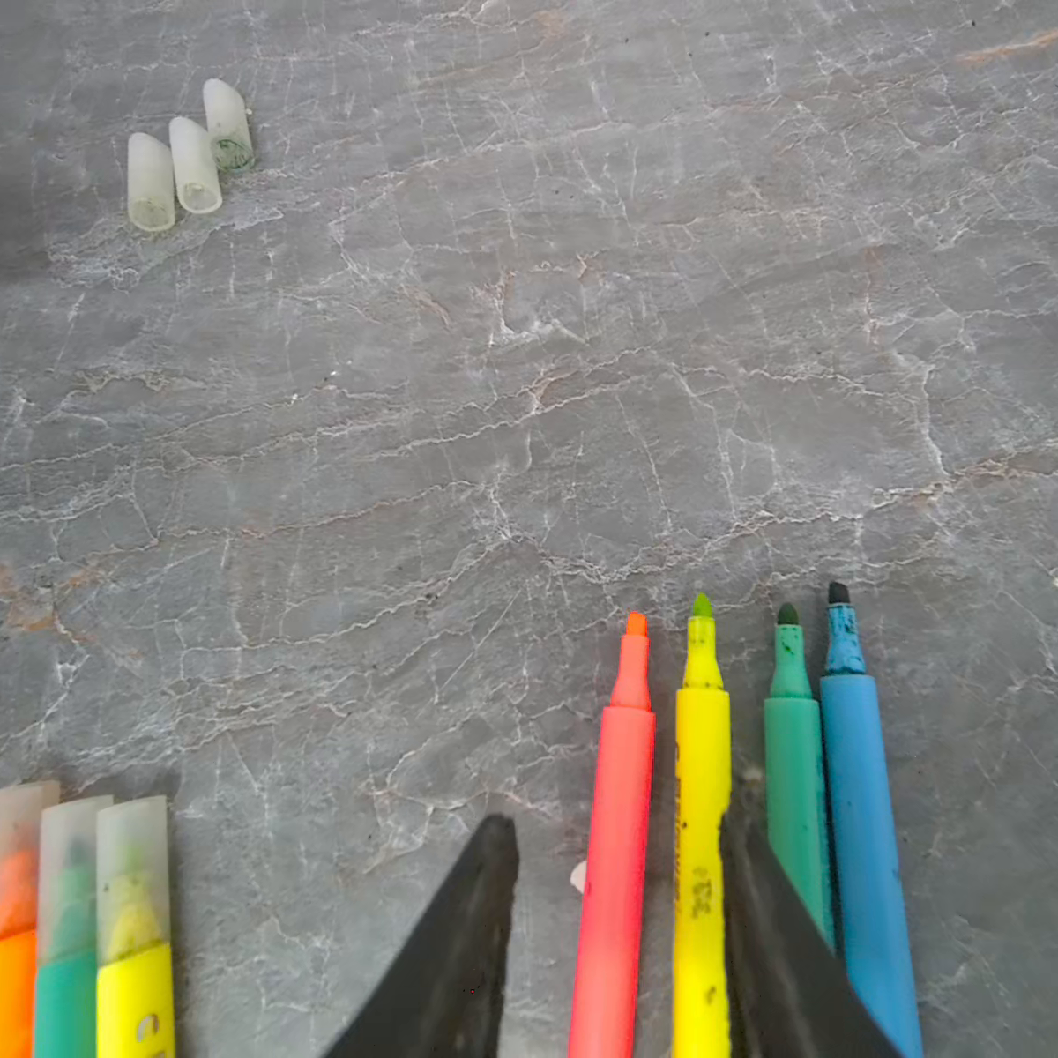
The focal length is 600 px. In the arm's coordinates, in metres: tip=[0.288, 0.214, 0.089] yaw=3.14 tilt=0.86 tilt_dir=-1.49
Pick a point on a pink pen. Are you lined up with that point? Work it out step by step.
Pink pen: pixel (618, 825)
Spot straight below the gripper: (629, 817)
Gap right in the picture ≈ -0.003 m
Gap up in the picture ≈ -0.002 m
Picture right, in the arm's axes = (cos(yaw), sin(yaw)) = (cos(3.14), sin(3.14)) = (-1.000, 0.002)
Picture up, in the arm's axes = (-sin(yaw), cos(yaw)) = (-0.002, -1.000)
Move = gap right × picture right + gap up × picture up = -0.003 × (-1.000, 0.002) + (-0.002) × (-0.002, -1.000) = (0.003, 0.002) m
Goal = tip + move = (0.288, 0.214) + (0.003, 0.002) = (0.291, 0.216) m
Distance to move = √(0.003² + 0.002²) = 0.004 m
Lined up (within 0.02 m)? 0.004 < 0.02, so yes
